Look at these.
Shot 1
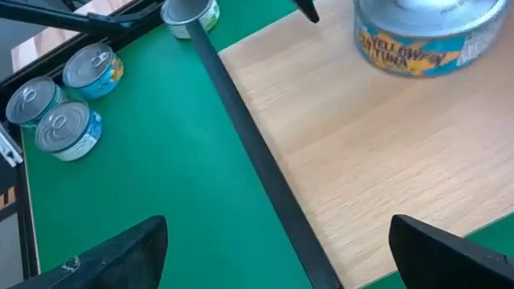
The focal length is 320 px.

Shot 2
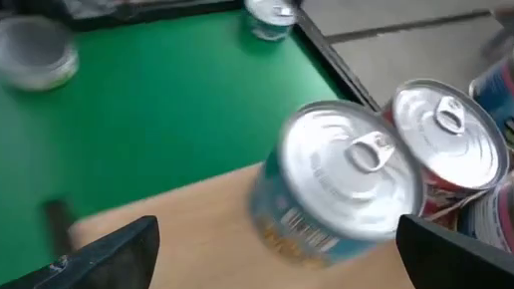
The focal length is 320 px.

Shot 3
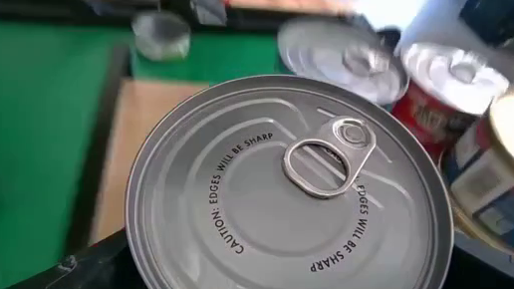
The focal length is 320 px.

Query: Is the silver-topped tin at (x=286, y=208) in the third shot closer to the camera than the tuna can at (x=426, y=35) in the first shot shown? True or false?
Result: true
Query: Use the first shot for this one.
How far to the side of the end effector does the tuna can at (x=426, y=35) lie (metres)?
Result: right 0.081 m
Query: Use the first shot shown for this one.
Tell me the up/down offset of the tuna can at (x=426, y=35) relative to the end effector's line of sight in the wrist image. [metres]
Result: up 0.068 m
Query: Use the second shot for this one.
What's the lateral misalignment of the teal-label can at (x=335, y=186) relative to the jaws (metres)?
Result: right 0.029 m
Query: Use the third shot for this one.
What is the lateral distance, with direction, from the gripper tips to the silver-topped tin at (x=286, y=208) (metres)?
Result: left 0.003 m
